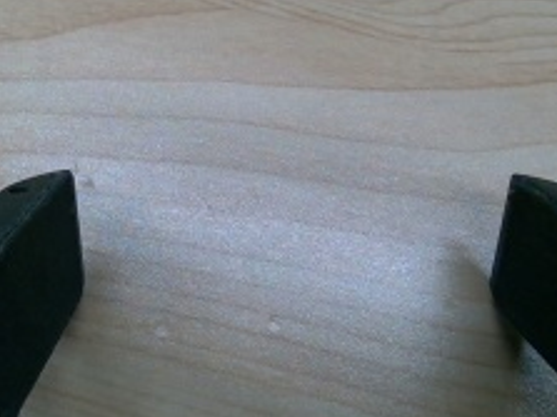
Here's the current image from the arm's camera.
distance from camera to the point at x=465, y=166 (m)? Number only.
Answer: 0.117
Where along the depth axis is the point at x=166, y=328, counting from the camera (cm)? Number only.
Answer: 9.8
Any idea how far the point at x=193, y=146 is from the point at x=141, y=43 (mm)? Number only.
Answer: 31
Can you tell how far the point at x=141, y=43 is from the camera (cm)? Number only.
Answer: 12.5
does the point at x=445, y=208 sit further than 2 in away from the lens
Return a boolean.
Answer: true
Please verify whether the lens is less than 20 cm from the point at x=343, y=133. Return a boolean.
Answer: true
